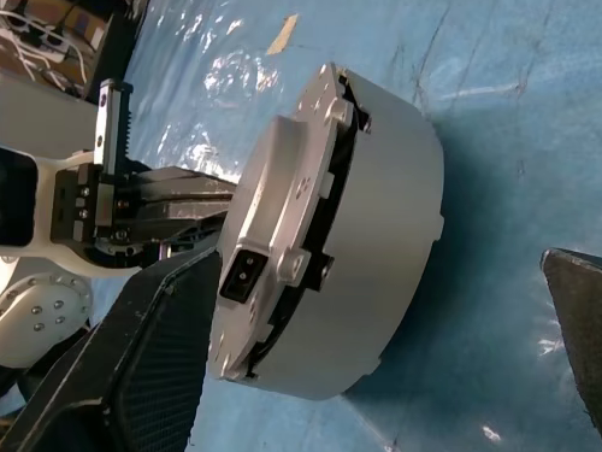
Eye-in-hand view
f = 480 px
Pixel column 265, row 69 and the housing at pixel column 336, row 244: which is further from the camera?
pixel column 265, row 69
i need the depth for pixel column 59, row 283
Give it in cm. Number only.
30.4
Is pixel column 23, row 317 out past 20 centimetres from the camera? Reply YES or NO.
YES.
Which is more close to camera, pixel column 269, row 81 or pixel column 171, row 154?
pixel column 269, row 81
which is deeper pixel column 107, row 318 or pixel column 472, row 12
pixel column 472, row 12
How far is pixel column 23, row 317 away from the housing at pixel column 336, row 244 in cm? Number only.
26.4
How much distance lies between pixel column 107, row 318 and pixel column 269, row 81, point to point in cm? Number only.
23.4
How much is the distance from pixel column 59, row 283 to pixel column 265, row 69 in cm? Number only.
18.5
